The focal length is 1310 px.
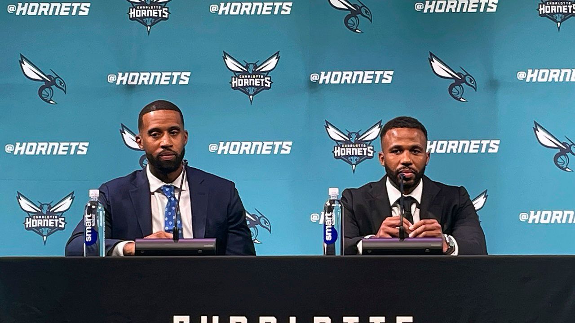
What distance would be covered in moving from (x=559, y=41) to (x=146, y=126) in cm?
340

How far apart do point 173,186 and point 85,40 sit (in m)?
2.80

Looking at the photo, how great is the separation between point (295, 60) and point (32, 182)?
6.07 ft

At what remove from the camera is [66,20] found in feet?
28.0

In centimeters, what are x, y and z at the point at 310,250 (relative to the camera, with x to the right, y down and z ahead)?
(14, 56, 823)

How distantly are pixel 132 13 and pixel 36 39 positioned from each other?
65cm

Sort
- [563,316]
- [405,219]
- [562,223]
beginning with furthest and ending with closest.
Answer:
1. [562,223]
2. [405,219]
3. [563,316]

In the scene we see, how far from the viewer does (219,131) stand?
8.37 meters

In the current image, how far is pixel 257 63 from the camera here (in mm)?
8391

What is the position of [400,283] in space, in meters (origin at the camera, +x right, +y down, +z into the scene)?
(0.31, 0.33, 3.58)

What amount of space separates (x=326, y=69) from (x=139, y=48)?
1.21 m

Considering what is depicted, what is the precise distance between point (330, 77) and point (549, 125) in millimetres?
1410

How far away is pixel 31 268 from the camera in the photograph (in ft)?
11.9

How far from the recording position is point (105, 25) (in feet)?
27.8

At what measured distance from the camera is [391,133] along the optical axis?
600 cm

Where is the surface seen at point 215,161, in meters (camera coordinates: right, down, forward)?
(-0.46, 0.00, 8.35)

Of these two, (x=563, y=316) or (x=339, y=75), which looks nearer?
(x=563, y=316)

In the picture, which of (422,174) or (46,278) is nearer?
(46,278)

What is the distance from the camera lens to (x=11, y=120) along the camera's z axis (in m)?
8.37

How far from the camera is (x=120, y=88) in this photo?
27.5 ft

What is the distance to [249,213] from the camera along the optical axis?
8336 millimetres

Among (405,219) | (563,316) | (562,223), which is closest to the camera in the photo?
(563,316)

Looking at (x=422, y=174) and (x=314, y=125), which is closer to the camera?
(x=422, y=174)
